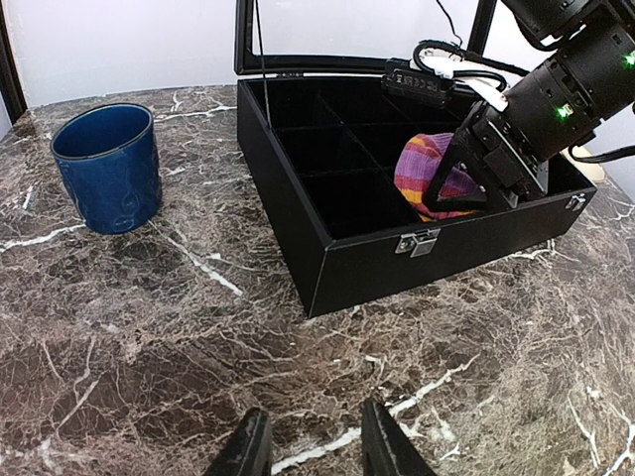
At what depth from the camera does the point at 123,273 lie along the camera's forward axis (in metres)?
0.240

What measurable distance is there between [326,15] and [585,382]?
1.696ft

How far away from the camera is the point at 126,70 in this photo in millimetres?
449

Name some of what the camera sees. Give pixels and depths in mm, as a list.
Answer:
- dark blue cup (107, 167): 211 mm
- open black box (397, 269): 228 mm

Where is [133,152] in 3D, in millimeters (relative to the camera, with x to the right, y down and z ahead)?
(-129, -64, 221)

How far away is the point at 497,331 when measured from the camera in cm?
24.4

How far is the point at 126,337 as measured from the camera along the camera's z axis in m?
0.206

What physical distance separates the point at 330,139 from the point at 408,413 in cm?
24.9

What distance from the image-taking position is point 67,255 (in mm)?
242

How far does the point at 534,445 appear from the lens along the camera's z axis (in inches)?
6.99

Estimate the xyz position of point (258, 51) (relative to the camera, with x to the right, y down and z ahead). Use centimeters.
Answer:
(-5.2, -19.3, 31.1)

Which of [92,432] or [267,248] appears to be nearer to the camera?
[92,432]

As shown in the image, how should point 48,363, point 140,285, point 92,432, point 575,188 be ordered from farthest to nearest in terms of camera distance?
1. point 575,188
2. point 140,285
3. point 48,363
4. point 92,432

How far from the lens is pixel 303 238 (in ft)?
0.706

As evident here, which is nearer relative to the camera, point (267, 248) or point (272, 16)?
point (267, 248)

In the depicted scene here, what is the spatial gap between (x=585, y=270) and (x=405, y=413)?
29.7 cm

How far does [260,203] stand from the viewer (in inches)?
12.22

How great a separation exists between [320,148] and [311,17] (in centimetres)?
21.9
